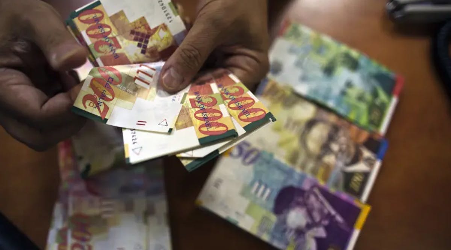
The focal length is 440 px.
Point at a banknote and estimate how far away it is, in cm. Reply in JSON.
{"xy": [320, 142], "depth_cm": 40.5}
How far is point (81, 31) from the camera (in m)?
0.318
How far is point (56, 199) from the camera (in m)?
0.357
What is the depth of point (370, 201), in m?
0.386
